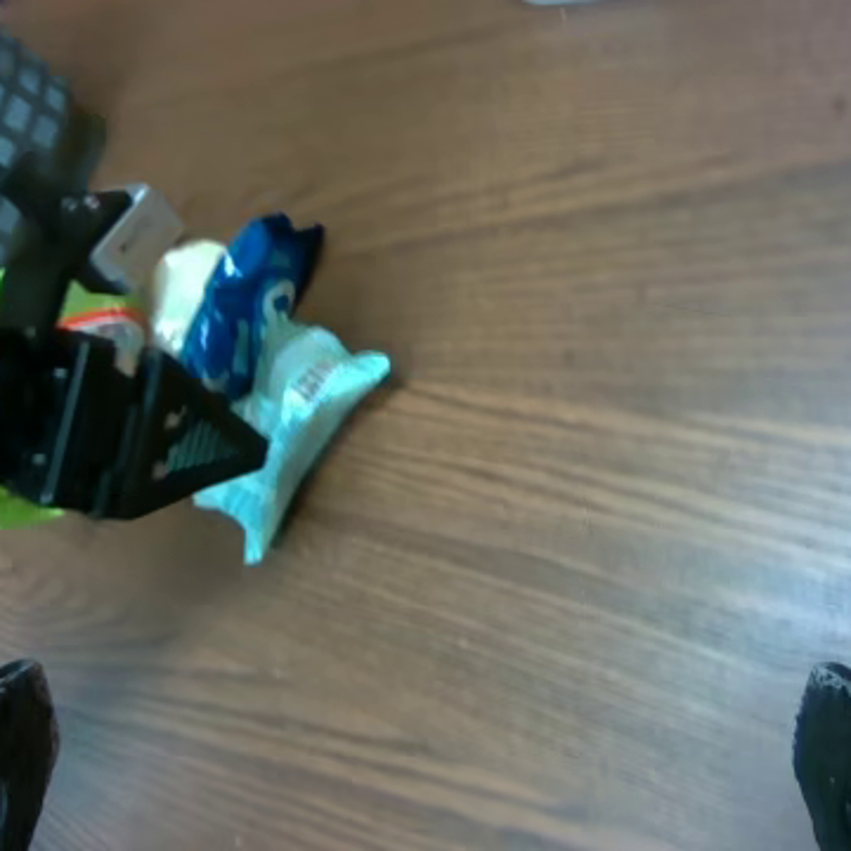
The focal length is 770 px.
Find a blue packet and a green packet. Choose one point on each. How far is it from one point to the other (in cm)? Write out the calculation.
Blue packet: at (263, 275), depth ≈ 43.4 cm
Green packet: at (126, 322), depth ≈ 46.6 cm
Offset across the image ≈ 9.3 cm
Depth offset = 46.6 - 43.4 = 3.2 cm
Total distance = √(offset across the image² + depth offset²) = √(9.3² + 3.2²) = 9.8 cm
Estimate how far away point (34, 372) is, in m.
0.286
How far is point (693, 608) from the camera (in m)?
0.297
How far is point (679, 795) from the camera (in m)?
0.282
